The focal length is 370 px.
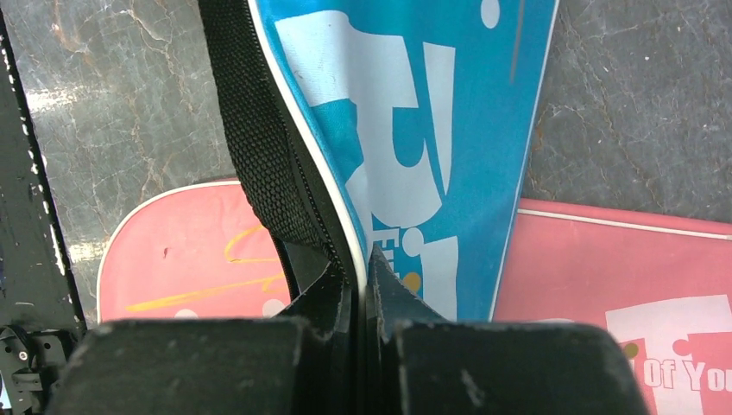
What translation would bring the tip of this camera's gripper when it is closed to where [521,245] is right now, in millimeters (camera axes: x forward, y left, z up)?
(118, -115, -9)

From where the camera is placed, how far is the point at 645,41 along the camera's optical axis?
25.7 centimetres

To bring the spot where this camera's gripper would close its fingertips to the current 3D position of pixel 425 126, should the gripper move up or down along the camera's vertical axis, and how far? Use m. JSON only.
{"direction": "up", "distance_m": 0.060}

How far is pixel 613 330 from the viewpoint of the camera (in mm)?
262

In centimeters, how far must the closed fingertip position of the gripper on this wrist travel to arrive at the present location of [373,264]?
3.3

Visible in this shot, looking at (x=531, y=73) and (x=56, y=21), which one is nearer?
(x=531, y=73)

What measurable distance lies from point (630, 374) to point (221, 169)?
307 mm

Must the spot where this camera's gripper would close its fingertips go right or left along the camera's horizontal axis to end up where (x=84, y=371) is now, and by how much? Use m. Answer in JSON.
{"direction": "left", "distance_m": 0.022}

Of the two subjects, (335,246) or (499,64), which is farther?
(499,64)

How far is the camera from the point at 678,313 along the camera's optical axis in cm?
25.6

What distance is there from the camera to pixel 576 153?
273 millimetres

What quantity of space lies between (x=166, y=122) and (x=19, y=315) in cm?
23.3

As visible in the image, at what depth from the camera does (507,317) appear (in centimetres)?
27.1

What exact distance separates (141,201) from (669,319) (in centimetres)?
41.3

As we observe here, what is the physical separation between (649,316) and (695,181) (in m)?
0.103

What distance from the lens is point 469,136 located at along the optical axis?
22.0cm

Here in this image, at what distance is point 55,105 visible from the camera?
30.7 centimetres

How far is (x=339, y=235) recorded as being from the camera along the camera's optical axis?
0.112 metres

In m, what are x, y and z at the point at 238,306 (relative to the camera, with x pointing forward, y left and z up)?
(0.287, 0.097, -0.075)

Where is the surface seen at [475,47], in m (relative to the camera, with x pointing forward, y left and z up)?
(0.215, -0.064, 0.093)

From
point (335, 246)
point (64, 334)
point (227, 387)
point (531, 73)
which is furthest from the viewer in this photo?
point (64, 334)

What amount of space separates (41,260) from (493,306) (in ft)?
1.266

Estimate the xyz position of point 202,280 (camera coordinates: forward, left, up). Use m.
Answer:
(0.287, 0.125, -0.055)

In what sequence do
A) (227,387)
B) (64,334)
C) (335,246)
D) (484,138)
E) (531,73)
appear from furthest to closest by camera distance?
(64,334)
(531,73)
(484,138)
(335,246)
(227,387)

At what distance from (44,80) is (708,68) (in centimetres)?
50.3

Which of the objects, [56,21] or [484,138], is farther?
[56,21]

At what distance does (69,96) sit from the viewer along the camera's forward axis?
0.304 meters
